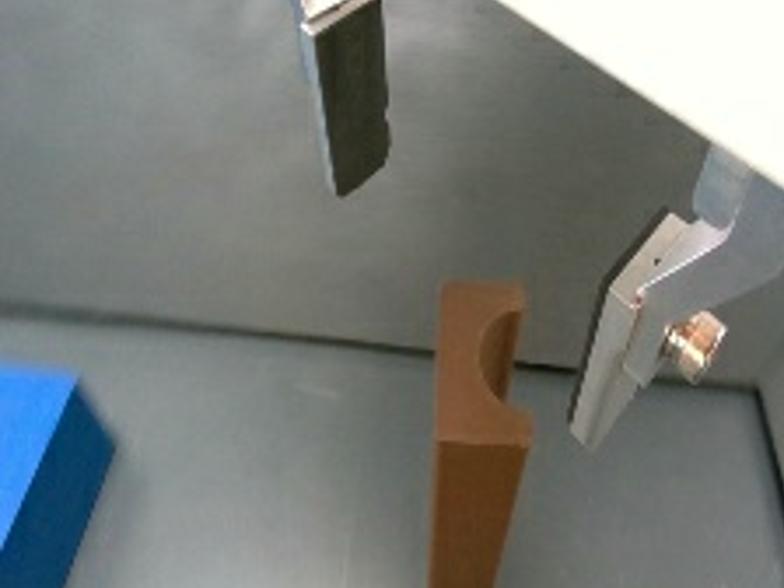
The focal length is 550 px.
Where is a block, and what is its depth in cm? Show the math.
Location: (484, 446)
Opposite edges: (436, 462), (524, 465)
Size in the image = √((524 - 436)² + (465 - 462)²) = 88 px
Physical size ≈ 2.6 cm
Depth = focal length · physical size / size in the image = 550 · 2.6 / 88 = 16.2 cm
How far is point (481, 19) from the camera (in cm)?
31.8
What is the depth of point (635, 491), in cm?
32.1
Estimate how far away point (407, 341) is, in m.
0.351
